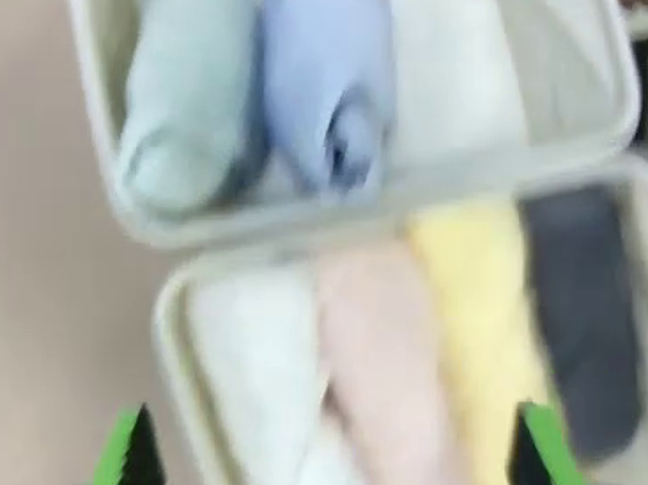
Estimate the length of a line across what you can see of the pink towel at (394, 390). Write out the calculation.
Real size: about 6.2 cm
Opposite edges: (337, 402), (439, 381)
Apparent size = sqrt((439 - 337)^2 + (402 - 381)^2) = 104 px
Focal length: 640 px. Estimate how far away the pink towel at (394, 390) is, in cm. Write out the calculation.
Distance from the camera = focal length * real size / apparent size = 640 * 6.2 / 104 = 38.2 cm
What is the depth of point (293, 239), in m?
0.308
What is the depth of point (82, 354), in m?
0.440
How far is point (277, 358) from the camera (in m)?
0.353
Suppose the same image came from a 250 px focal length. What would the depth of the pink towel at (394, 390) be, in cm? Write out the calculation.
Distance from the camera = focal length * real size / apparent size = 250 * 6.2 / 104 = 14.9 cm
